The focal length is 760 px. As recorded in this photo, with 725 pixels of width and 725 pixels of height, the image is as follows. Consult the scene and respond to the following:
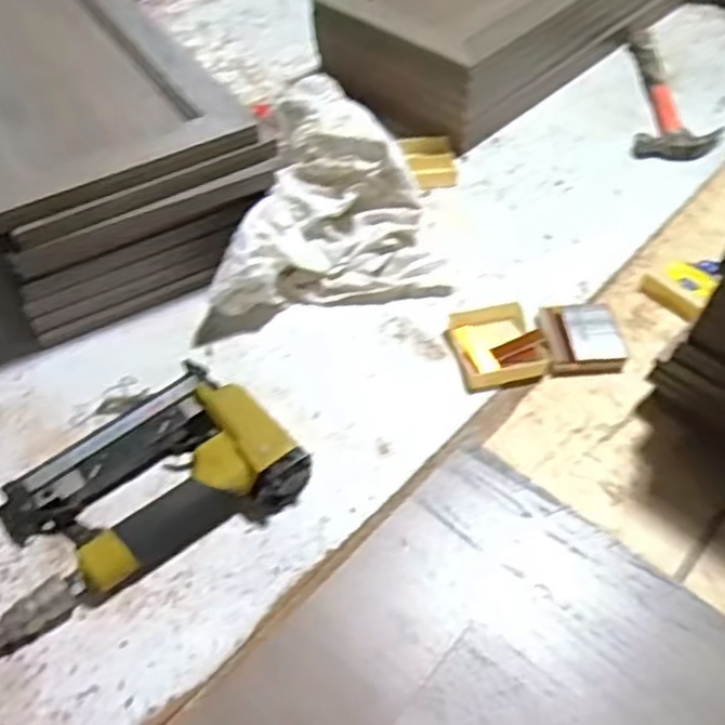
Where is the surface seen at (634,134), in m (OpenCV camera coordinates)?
(0.307, -0.257, 0.854)

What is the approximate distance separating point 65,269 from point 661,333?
52.8cm

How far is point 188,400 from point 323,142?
11.04 inches

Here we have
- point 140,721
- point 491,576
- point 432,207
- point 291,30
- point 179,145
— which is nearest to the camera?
point 140,721

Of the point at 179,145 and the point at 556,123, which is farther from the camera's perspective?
the point at 556,123

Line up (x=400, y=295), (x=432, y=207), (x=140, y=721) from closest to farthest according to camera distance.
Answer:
1. (x=140, y=721)
2. (x=400, y=295)
3. (x=432, y=207)

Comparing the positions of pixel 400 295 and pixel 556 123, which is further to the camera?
pixel 556 123

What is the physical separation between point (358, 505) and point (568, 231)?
0.38 m

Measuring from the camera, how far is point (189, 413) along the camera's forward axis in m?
0.60

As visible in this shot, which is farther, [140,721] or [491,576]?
[491,576]

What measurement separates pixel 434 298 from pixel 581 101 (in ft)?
1.23

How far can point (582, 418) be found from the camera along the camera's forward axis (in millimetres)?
629

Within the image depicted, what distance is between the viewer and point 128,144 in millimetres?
637

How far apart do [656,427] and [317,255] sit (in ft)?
1.08

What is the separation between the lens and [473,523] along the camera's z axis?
564mm

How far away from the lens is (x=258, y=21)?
102.7 centimetres

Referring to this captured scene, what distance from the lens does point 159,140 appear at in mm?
640

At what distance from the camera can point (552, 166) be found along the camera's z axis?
32.90 inches

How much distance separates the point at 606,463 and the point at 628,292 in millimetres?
195

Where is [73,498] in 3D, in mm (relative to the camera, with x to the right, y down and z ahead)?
(-213, 100, 559)

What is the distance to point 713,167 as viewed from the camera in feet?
2.72

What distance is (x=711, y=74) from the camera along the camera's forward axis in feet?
3.12

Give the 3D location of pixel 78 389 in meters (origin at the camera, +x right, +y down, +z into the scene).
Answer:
(-0.241, 0.022, 0.642)
